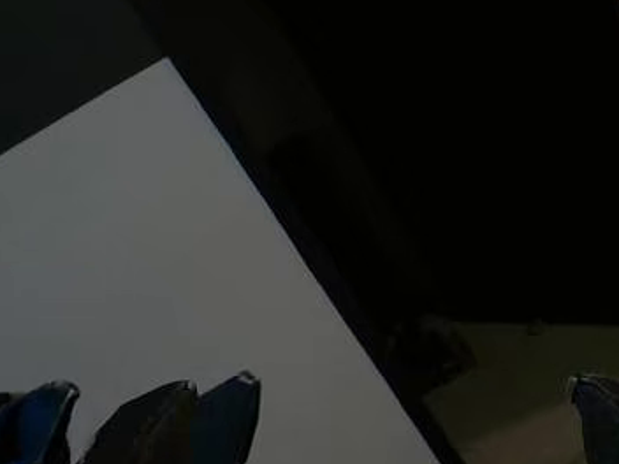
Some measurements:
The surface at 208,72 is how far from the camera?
37.2 in.
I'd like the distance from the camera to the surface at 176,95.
36.3 in.
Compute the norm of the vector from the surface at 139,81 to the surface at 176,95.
1.9 in.
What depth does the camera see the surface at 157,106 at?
35.8 in.
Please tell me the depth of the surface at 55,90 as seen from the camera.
33.7 in.
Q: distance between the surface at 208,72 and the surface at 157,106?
3.3 in.
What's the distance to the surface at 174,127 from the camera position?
36.0 in.
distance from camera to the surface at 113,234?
33.9 in.
